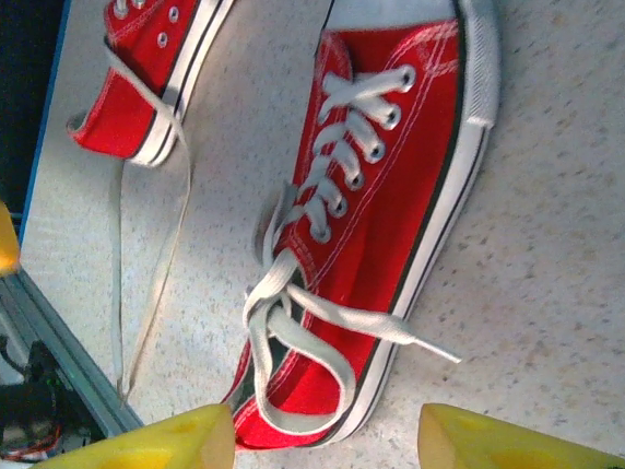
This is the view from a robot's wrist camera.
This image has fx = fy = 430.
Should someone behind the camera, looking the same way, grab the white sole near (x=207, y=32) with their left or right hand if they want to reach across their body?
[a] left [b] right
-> [b]
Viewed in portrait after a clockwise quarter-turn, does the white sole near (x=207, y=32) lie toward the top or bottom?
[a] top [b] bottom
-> [a]
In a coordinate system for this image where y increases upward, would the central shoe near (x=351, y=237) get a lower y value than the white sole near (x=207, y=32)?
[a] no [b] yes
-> [b]
